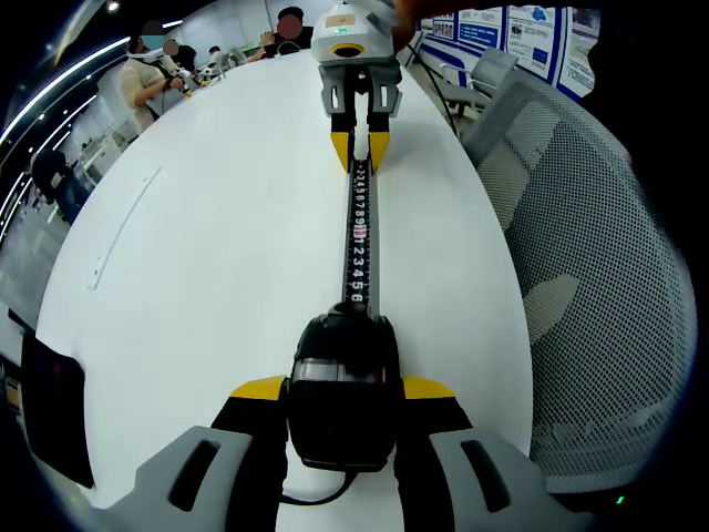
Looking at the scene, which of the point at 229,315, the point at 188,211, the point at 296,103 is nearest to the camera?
the point at 229,315

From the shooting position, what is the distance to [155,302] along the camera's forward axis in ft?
0.66

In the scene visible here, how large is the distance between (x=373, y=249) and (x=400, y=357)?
94mm

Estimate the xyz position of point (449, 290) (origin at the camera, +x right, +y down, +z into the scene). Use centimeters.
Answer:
(8.5, 1.9, 18.6)

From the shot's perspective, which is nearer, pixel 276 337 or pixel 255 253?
pixel 276 337

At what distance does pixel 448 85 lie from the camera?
4.379 feet

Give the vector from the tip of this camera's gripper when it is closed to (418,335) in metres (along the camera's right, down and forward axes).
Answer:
(0.050, -0.007, 0.057)

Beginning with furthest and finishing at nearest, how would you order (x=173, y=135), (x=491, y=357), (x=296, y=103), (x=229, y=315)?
1. (x=173, y=135)
2. (x=296, y=103)
3. (x=229, y=315)
4. (x=491, y=357)

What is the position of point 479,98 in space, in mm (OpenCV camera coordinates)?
(950, -1246, 1171)

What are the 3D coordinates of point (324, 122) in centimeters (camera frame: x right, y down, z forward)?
(-4.2, -25.1, 34.5)

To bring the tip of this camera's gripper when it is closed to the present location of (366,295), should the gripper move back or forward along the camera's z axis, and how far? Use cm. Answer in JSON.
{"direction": "forward", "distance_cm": 6.9}

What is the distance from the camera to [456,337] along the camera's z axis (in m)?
0.17

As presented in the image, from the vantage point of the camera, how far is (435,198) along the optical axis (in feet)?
0.77

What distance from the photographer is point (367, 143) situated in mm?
292

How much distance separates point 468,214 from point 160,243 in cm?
38.9

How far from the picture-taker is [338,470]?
2.90 inches

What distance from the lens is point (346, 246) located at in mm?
208

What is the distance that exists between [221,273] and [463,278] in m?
0.23

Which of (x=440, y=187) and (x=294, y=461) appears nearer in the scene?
(x=294, y=461)

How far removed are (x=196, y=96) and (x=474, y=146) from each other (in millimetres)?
1260

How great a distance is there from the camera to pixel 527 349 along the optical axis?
15.3 cm

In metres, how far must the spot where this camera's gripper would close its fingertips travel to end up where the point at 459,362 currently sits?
0.09

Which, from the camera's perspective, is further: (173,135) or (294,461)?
(173,135)

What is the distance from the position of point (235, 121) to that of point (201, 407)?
1.793 feet

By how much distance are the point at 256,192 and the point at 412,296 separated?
22.0cm

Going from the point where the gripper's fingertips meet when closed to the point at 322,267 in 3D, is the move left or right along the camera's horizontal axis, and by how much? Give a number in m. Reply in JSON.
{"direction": "left", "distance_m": 0.026}

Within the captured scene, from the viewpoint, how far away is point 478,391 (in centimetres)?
14.5
